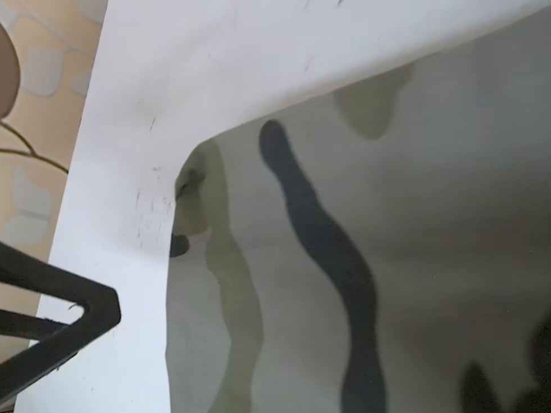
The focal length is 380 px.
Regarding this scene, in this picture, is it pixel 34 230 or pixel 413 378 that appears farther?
pixel 34 230

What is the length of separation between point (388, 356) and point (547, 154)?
8.3cm

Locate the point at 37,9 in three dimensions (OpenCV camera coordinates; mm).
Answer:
(-287, -223, 422)

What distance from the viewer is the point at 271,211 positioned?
0.192 m

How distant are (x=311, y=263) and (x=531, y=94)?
0.095 metres

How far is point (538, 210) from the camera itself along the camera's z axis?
14.2 cm

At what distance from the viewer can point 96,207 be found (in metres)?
0.359

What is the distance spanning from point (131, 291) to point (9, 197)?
24.8 centimetres

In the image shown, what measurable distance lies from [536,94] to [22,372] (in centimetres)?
19.6

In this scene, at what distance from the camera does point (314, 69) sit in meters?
0.259

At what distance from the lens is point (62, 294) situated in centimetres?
13.3

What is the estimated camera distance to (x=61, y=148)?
46.3cm

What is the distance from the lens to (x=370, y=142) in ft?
0.557

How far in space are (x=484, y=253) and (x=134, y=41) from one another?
0.372 m

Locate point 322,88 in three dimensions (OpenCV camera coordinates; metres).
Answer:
(0.026, -0.068, 0.251)

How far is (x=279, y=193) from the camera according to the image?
0.190 metres

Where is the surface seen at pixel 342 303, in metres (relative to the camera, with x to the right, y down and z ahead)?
(0.028, 0.040, 0.172)

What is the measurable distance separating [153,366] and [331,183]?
19.2 cm

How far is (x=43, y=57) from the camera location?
0.432 metres

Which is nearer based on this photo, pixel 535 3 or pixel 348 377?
pixel 348 377

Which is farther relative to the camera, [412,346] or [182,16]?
[182,16]

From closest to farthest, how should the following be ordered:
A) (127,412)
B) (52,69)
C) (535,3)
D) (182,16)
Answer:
(535,3)
(127,412)
(182,16)
(52,69)

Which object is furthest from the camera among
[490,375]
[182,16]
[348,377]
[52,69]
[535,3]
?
[52,69]
